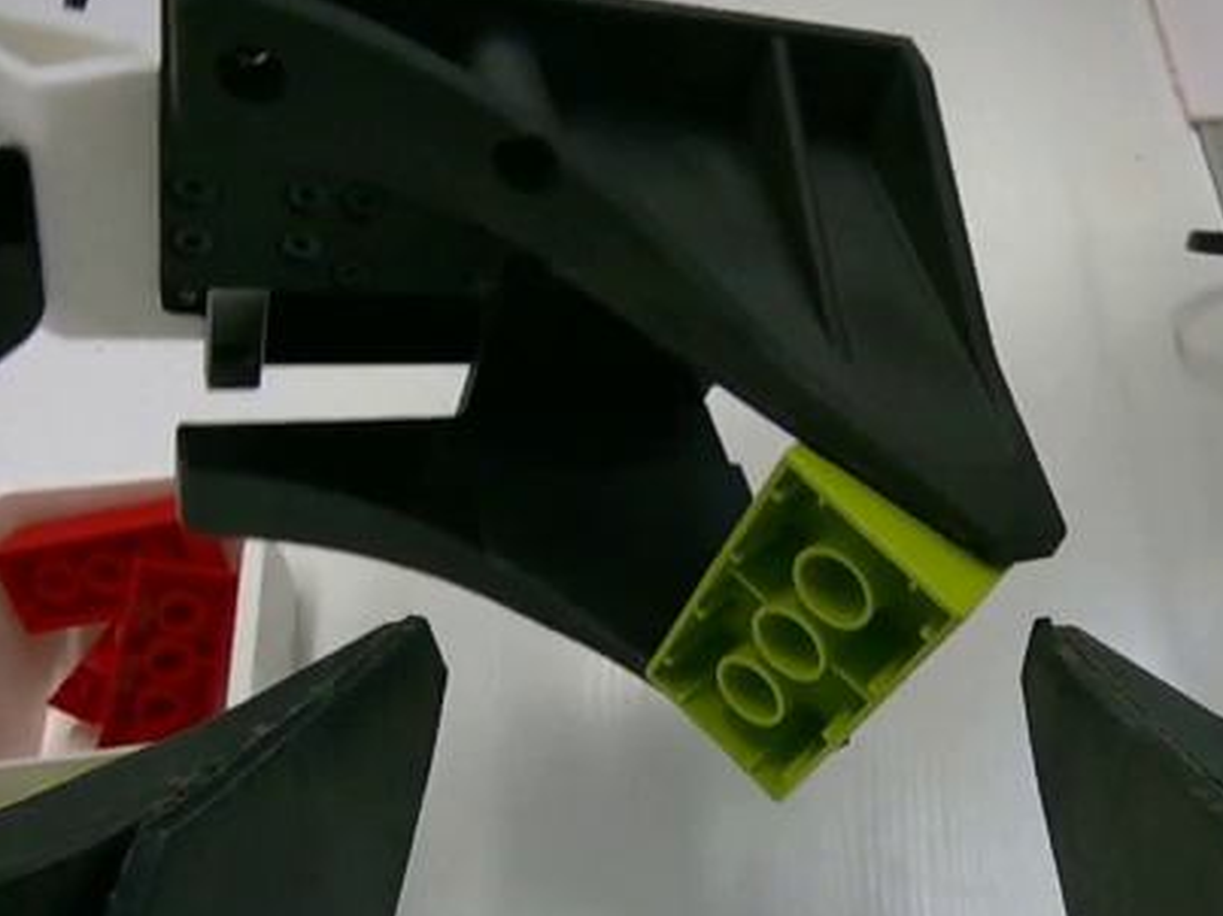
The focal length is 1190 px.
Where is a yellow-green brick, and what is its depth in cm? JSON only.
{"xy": [836, 592], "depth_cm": 16.6}
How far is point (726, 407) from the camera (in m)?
0.49
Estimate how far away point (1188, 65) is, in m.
0.61
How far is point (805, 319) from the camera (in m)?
0.16
